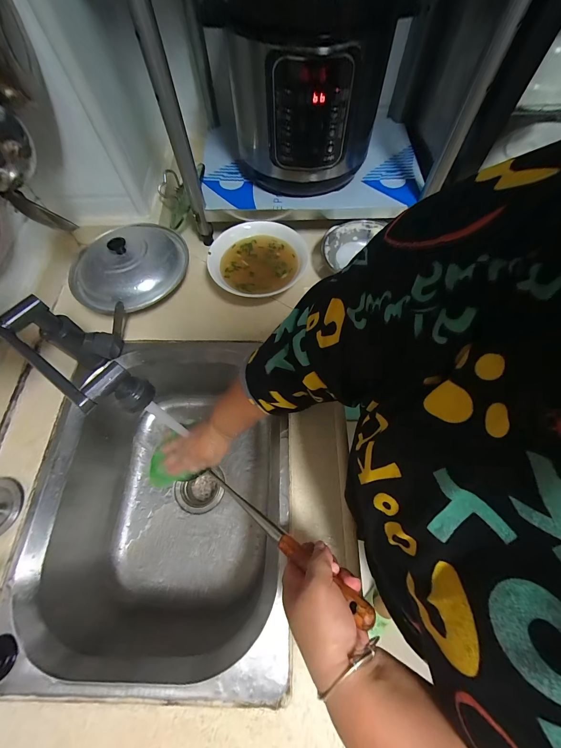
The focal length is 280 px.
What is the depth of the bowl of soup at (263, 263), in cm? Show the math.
Edge pixels: (206, 260), (308, 259)
True size ≈ 21.1 cm
Apparent size = √((308 - 206)² + (260 - 259)²) = 102 px
Depth = focal length · true size / apparent size = 280 · 21.1 / 102 = 57.9 cm
